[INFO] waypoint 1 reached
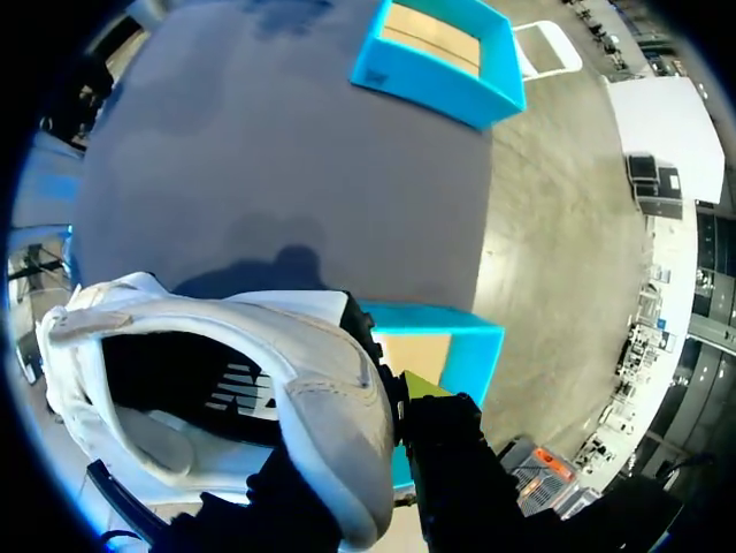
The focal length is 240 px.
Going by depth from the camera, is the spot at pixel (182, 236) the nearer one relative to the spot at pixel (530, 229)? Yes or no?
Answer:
Yes.
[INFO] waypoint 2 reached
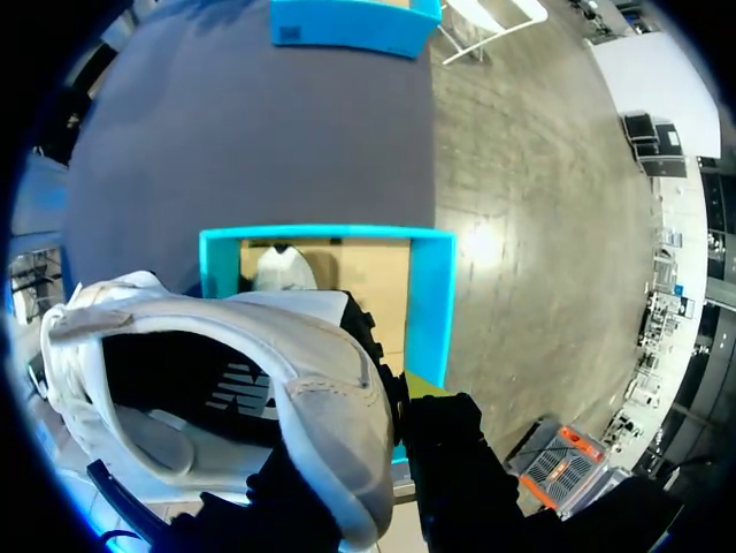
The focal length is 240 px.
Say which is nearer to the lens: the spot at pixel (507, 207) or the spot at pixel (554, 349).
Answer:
The spot at pixel (507, 207).
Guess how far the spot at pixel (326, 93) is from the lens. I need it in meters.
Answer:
0.33 m.
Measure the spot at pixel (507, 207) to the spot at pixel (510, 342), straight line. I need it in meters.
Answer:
0.99 m.
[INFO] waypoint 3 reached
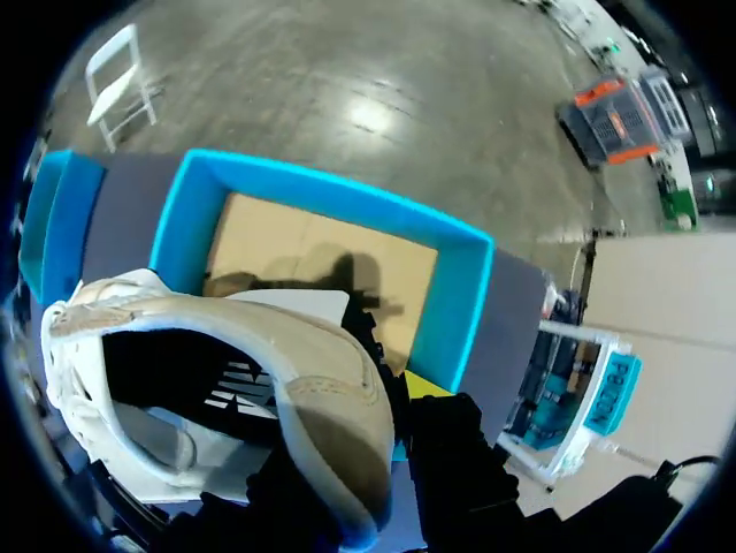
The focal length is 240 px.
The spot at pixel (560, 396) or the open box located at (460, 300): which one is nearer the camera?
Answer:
The open box located at (460, 300).
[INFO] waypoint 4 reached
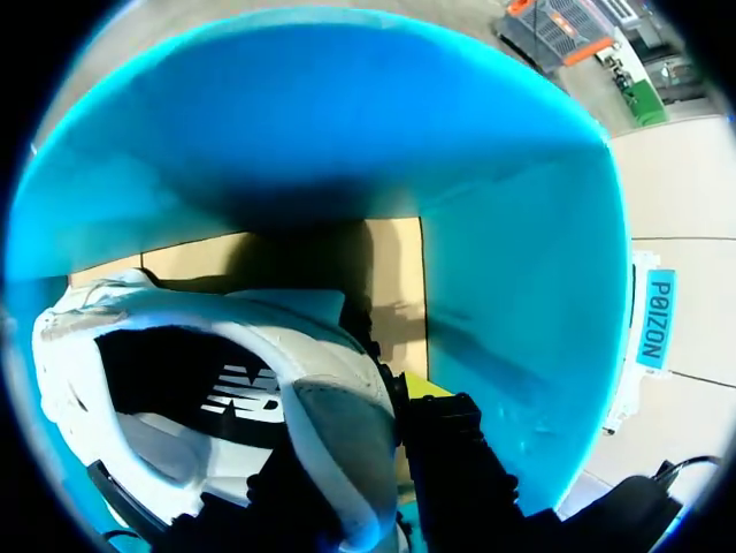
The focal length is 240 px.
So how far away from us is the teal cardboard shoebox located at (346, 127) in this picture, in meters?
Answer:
0.05 m.
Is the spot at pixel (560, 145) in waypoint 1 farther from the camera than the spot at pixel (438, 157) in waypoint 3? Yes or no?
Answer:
Yes.
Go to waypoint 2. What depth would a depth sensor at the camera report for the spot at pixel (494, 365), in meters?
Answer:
1.62 m.
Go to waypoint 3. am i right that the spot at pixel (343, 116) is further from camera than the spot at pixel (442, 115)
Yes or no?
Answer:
No.
